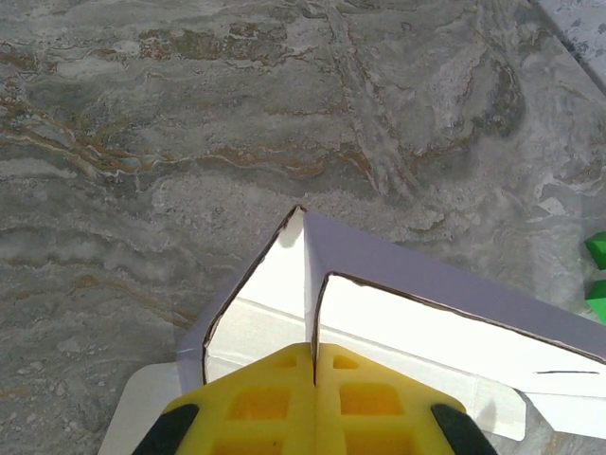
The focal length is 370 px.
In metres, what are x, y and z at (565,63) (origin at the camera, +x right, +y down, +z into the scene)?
(0.329, -0.210, 0.469)

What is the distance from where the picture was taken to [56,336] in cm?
19.2

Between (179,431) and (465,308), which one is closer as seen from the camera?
(179,431)

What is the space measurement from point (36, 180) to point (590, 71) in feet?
2.275

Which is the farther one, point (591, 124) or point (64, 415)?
point (591, 124)

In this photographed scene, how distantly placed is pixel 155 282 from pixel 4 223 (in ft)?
0.279

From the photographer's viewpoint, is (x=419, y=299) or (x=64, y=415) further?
(x=64, y=415)

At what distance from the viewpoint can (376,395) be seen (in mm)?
70

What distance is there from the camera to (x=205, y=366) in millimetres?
215

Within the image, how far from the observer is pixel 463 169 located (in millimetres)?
341

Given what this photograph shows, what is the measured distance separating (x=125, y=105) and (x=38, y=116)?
5.0cm

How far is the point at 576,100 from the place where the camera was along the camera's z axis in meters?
0.450

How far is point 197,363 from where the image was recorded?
21.2 cm

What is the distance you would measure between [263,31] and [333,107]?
0.086 m

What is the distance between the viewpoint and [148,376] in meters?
0.202

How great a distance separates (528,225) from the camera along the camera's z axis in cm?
34.9

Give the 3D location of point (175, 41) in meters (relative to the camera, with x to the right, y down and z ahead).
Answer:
(-0.098, -0.139, 0.273)
